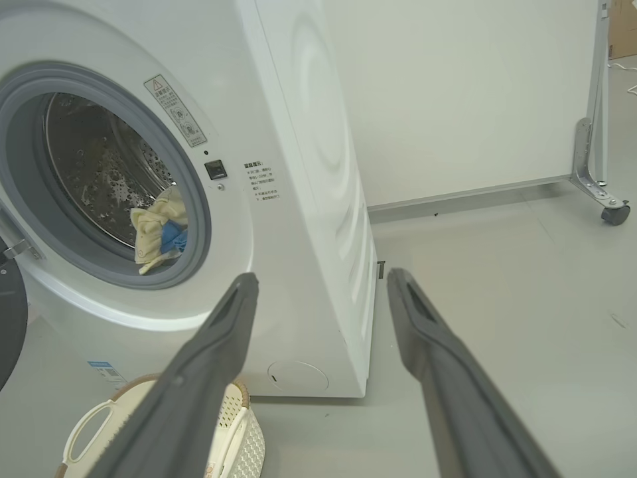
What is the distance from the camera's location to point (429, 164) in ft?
2.981

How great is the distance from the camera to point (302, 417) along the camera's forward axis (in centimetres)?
58.4

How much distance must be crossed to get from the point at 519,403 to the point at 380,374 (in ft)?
0.752

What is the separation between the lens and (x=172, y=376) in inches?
2.64

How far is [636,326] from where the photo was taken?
1.794 feet

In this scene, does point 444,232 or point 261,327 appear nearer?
point 261,327

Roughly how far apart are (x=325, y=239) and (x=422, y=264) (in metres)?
0.505

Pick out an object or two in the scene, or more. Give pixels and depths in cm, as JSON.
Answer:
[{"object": "castor", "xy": [614, 212], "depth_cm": 76.3}, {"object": "cream basket", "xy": [252, 446], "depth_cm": 47.4}, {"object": "white washing machine", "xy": [306, 173], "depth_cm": 38.8}, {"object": "pale panel", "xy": [464, 100], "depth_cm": 80.5}]

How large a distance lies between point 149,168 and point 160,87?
45.9 cm

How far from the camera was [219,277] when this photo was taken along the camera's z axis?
1.574 ft

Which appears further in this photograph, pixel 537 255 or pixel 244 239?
pixel 537 255

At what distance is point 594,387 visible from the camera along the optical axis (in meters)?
0.488

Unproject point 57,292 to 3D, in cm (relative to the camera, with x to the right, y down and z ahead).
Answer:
(-44.9, 9.2, 55.3)

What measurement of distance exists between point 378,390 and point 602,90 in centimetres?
87.6

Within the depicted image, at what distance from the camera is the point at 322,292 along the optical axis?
1.410 feet

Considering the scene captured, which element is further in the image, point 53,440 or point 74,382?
point 74,382

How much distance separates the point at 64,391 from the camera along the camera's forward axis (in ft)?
2.685

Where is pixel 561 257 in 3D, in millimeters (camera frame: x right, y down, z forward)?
(562, 44, 739)
